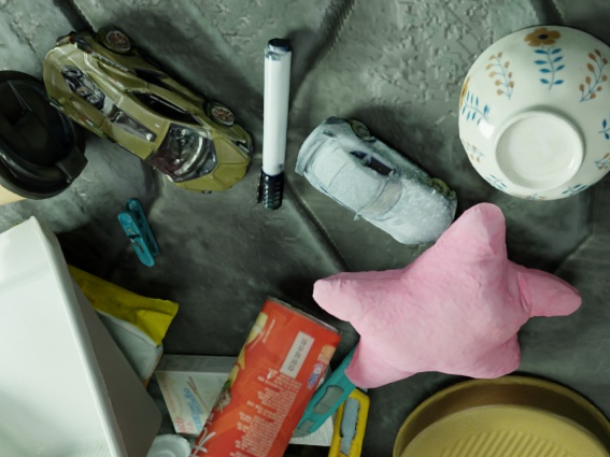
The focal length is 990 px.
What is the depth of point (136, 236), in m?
0.780
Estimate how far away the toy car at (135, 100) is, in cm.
70.2
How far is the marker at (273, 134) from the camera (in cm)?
69.7
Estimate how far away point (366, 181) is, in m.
0.683
